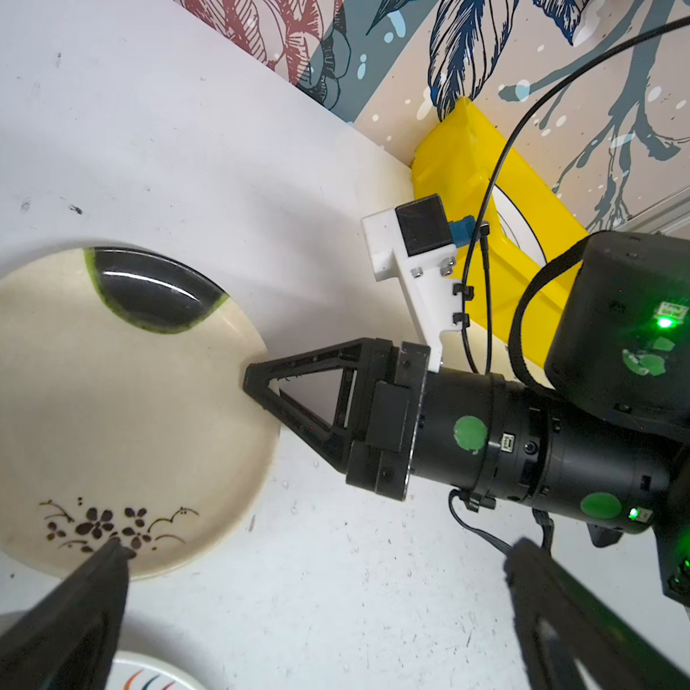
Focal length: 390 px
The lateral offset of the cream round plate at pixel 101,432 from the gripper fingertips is 10.1cm to the left.
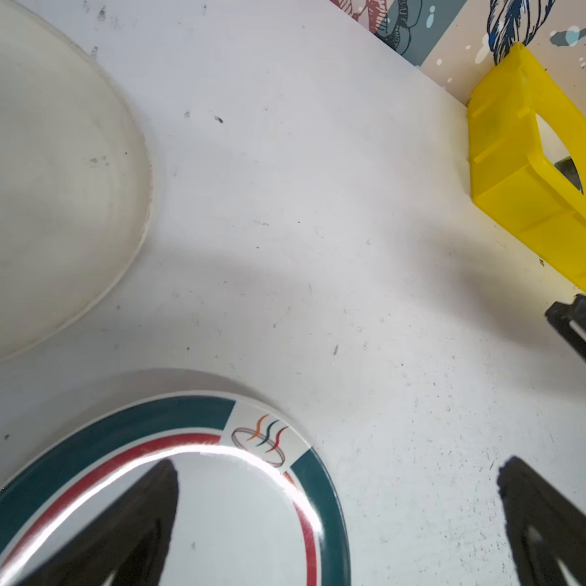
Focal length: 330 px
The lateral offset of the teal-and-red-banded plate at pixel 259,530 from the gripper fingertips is 4.3cm to the left.
